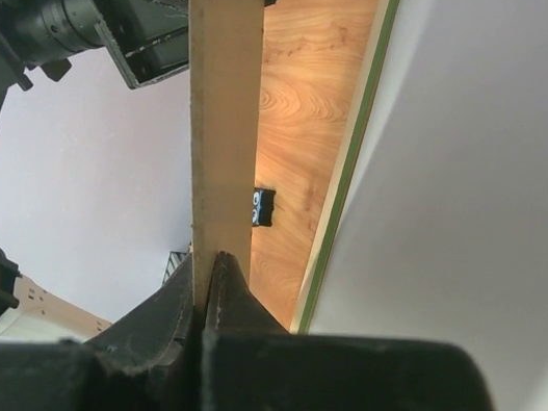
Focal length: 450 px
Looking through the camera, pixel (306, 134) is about 53.8 cm away.
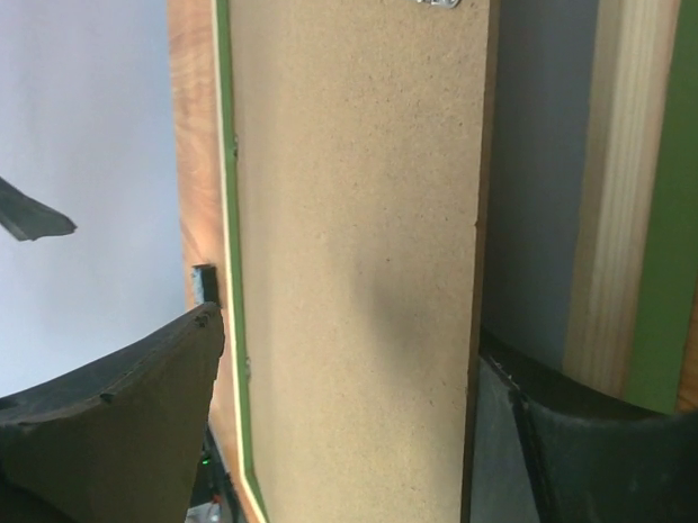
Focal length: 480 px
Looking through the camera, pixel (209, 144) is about 48.5 cm away.
